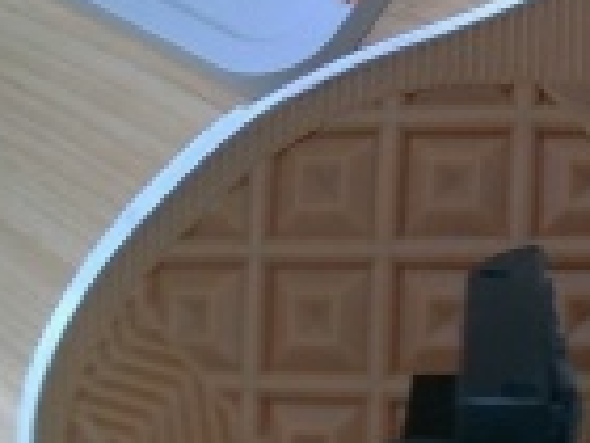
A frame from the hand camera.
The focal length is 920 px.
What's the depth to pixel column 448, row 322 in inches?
around 6.3 inches

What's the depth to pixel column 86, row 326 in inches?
around 7.3 inches

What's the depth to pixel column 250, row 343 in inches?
around 6.8 inches

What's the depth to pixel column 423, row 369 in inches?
around 6.3 inches

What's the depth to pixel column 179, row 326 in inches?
around 7.0 inches

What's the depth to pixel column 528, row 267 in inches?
around 4.3 inches

